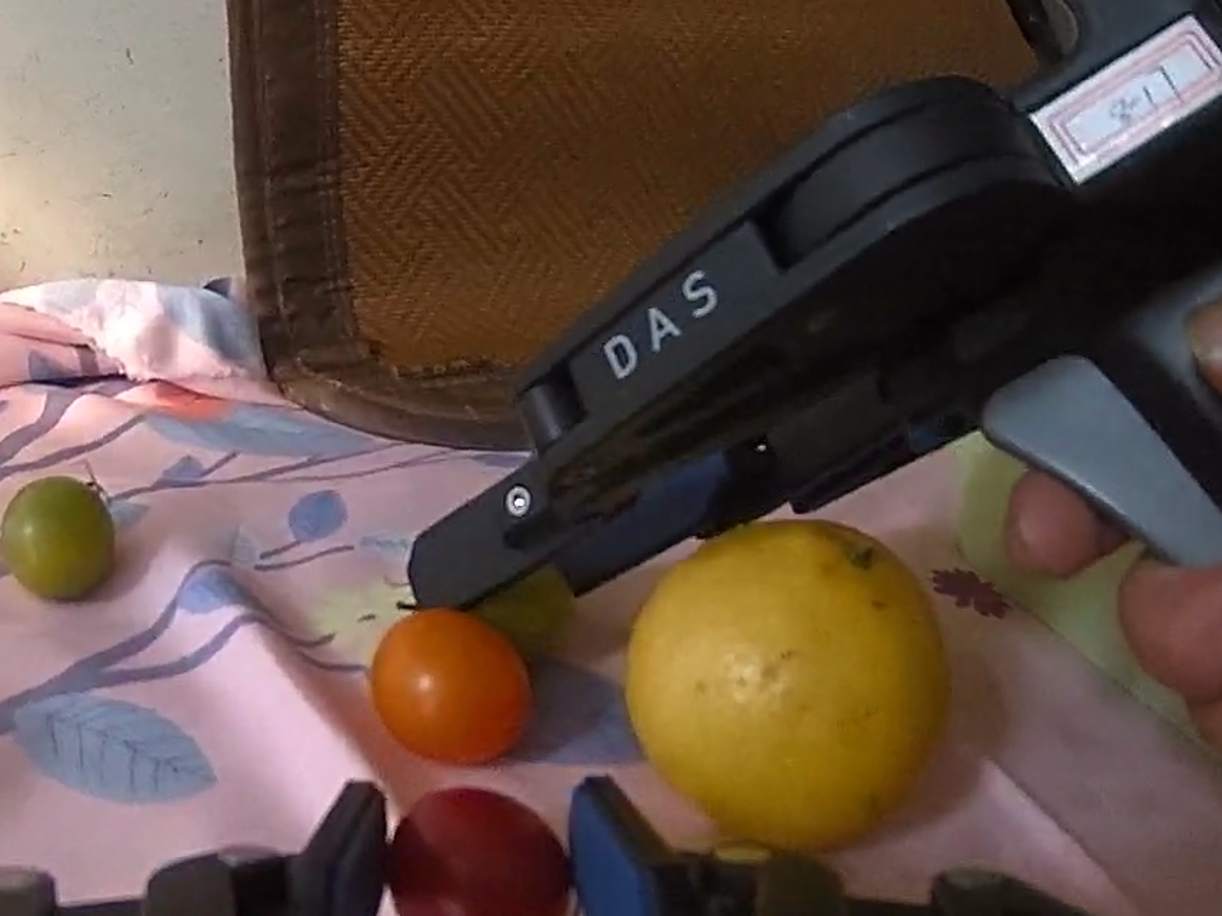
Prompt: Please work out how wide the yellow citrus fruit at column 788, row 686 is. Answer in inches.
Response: 2.4 in

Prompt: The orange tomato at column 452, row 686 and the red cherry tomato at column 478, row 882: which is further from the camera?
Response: the orange tomato

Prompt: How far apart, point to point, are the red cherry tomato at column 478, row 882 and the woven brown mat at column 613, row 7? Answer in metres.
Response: 0.327 m

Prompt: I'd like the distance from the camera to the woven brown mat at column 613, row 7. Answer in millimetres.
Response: 350 mm

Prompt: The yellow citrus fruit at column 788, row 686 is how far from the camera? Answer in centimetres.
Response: 17.6 cm

